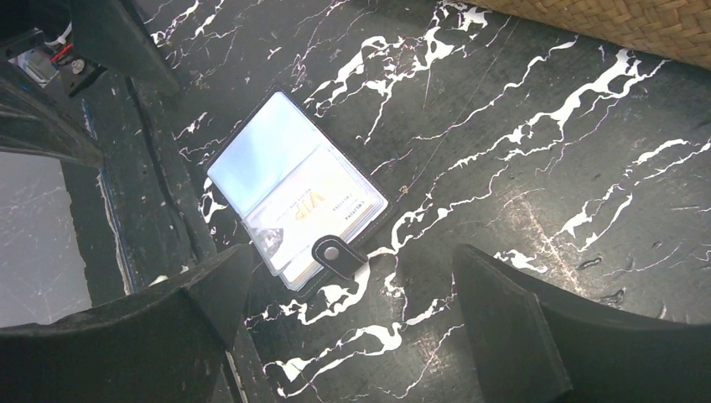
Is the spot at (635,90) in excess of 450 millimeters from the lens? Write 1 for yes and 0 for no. 0
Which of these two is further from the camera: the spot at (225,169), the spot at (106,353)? The spot at (225,169).
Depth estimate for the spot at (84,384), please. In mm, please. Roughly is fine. 62 millimeters.
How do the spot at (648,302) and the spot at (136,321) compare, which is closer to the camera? The spot at (136,321).
